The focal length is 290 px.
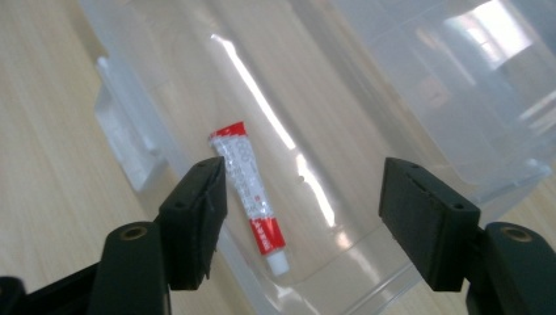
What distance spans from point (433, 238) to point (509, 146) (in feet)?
0.917

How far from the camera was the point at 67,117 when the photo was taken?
24.7 centimetres

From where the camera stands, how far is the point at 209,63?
26.8cm

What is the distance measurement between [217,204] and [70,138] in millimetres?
227

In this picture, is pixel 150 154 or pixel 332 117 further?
pixel 332 117

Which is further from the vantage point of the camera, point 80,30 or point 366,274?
point 80,30

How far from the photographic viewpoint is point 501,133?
0.918 ft

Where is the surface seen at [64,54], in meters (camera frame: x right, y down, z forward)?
(-0.194, -0.094, 0.259)

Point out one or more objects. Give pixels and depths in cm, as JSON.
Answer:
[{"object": "tube", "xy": [251, 188], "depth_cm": 23.1}]

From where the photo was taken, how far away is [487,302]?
0.208ft

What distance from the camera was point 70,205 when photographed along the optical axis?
232 millimetres

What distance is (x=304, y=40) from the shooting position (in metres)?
0.282

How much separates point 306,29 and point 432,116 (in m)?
0.150

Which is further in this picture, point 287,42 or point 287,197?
point 287,42

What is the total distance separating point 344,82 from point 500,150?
166mm

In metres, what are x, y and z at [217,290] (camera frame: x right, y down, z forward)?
(-0.048, 0.106, 0.226)

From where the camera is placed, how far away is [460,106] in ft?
0.924

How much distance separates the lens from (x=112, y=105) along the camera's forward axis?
0.182 meters
